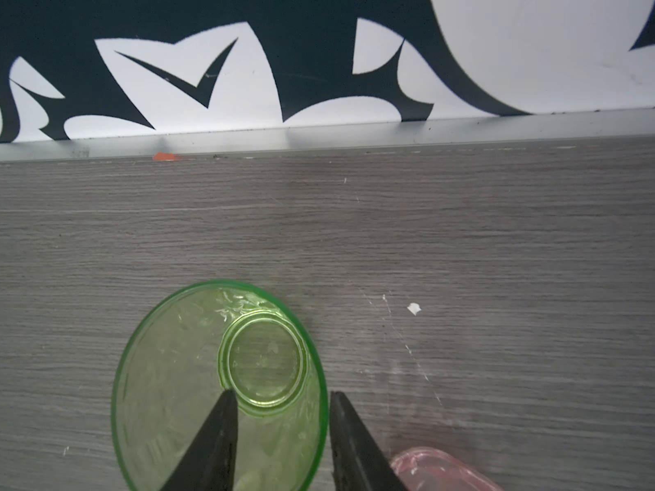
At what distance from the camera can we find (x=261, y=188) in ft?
0.69

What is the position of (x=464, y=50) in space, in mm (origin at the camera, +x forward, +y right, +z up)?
(189, 83, 115)

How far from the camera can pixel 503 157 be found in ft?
0.71

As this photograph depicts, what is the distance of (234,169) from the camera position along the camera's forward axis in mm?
215

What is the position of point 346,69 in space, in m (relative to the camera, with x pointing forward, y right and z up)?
(0.195, 0.011, 0.114)

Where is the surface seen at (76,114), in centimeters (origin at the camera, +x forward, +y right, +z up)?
(21.5, -22.5, 11.1)

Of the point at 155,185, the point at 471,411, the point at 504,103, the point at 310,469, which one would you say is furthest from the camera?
the point at 504,103

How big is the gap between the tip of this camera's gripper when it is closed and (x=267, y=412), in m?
0.10

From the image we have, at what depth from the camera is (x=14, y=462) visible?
6.51 inches

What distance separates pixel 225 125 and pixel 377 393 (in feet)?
0.77

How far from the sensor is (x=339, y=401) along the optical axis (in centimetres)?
9.1

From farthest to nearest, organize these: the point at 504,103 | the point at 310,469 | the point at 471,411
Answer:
the point at 504,103 > the point at 471,411 > the point at 310,469

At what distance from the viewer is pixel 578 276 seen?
201 mm

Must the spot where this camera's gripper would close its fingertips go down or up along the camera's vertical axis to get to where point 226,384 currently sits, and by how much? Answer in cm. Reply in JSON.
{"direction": "down", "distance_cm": 3.7}

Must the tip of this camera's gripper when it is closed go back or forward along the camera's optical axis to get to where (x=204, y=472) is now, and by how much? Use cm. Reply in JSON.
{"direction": "back", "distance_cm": 3.5}

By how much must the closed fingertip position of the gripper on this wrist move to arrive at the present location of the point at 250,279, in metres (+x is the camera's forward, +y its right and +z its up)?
(0.104, -0.042, 0.027)

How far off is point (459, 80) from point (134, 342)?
0.25 m

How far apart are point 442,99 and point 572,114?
10.1cm

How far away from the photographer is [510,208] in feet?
0.69

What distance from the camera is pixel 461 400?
18.2 cm

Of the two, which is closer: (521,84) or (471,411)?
(471,411)

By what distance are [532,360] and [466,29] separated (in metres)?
0.19

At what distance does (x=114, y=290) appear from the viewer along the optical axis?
0.633ft

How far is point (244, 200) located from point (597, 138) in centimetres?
25.6

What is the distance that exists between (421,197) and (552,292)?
9.6 cm

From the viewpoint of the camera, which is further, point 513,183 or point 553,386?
point 513,183

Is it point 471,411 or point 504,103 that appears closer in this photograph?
point 471,411
